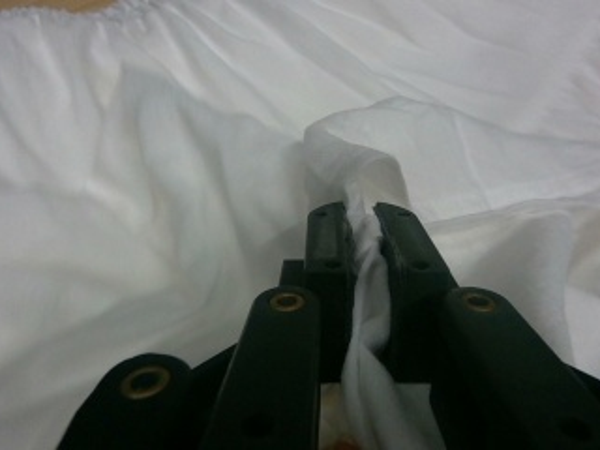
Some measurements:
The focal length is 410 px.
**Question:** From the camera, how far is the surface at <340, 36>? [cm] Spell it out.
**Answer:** twenty-two centimetres

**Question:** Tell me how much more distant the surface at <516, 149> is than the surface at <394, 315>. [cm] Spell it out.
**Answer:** twelve centimetres

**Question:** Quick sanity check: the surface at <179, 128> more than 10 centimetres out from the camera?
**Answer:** yes

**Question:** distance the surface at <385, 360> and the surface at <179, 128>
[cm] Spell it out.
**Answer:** fourteen centimetres

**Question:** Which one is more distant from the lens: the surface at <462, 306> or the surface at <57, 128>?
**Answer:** the surface at <57, 128>

